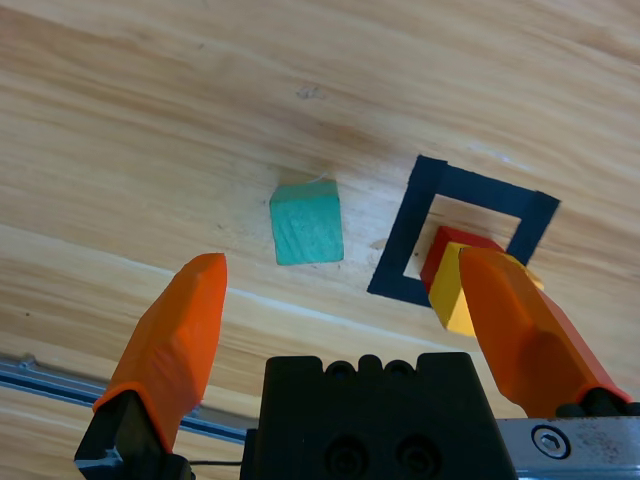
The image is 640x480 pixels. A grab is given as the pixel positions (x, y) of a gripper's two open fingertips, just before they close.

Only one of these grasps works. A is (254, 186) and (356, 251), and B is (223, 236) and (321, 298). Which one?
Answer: A

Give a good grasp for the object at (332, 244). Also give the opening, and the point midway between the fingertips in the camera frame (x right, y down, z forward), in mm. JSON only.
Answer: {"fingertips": [[261, 220], [357, 213]], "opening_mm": 63, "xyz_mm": [-6, -17, 257]}

